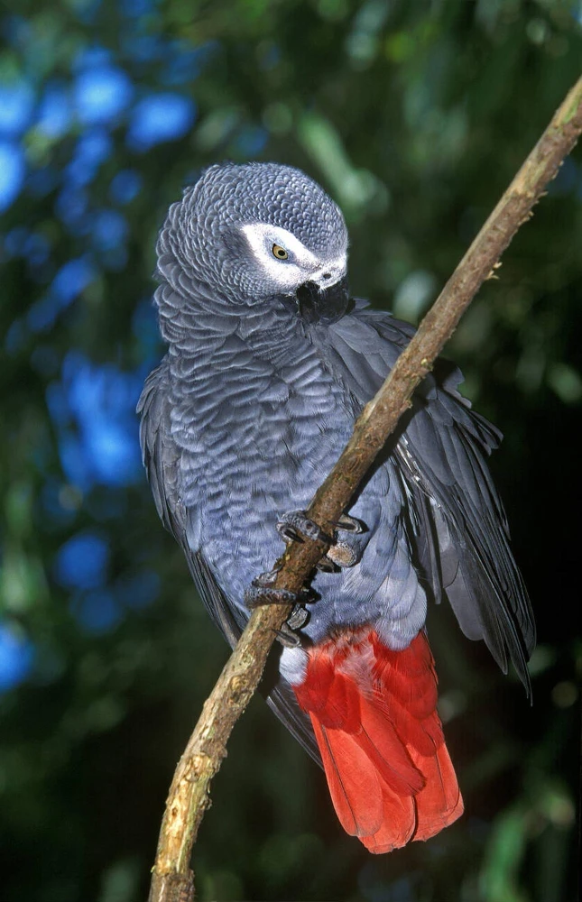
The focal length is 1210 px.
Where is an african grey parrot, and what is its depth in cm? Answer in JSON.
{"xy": [279, 450], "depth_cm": 50.1}
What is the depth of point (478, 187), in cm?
56.0
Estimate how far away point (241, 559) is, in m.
0.521
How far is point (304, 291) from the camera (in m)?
0.504
